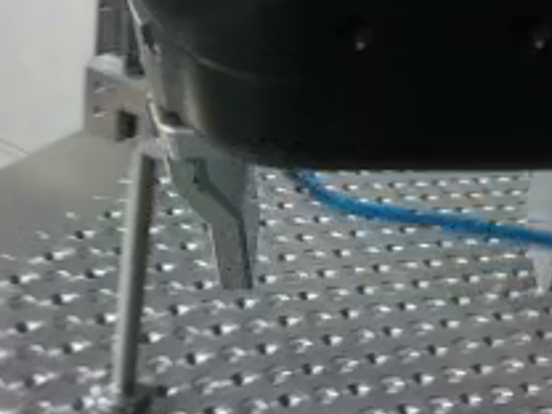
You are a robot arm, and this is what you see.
Input: The thin post at (134, 269) — depth?
(A) 12.4 centimetres
(B) 17.7 centimetres
(C) 25.2 centimetres
Output: C
Input: What is the depth value of point (17, 264)?
(A) 9.4 centimetres
(B) 17.9 centimetres
(C) 34.1 centimetres
Output: C
Input: depth from camera for point (489, 3)
(A) 5.0 centimetres
(B) 3.2 centimetres
(C) 11.9 centimetres
(D) 7.7 centimetres
Output: D
Input: Tell me the distance from the viewpoint to point (147, 362).
(A) 17.0 centimetres
(B) 30.5 centimetres
(C) 5.3 centimetres
(D) 9.5 centimetres
Output: B
Input: What is the distance between the camera and point (309, 62)?
(A) 24.8 centimetres
(B) 8.3 centimetres
(C) 14.3 centimetres
Output: B
Input: What's the z-distance of point (343, 269) from the camera?
(A) 80.1 centimetres
(B) 17.4 centimetres
(C) 37.4 centimetres
(D) 8.1 centimetres
Output: C
Input: Depth to point (165, 399), please.
(A) 29.1 centimetres
(B) 40.9 centimetres
(C) 57.6 centimetres
Output: A
Input: Estimate how far point (165, 399) lies from point (277, 226) in the physical scene.
(A) 3.9 centimetres
(B) 5.8 centimetres
(C) 12.5 centimetres
(D) 8.5 centimetres
Output: C
